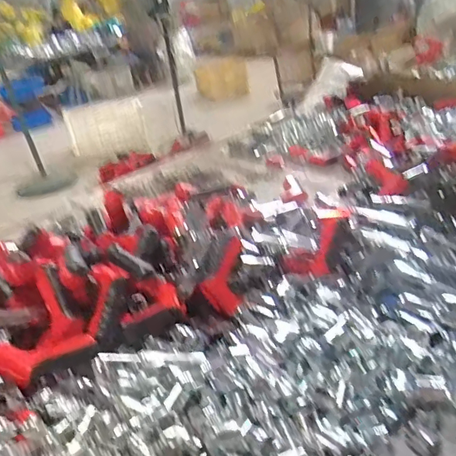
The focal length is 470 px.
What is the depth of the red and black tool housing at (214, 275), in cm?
79.9
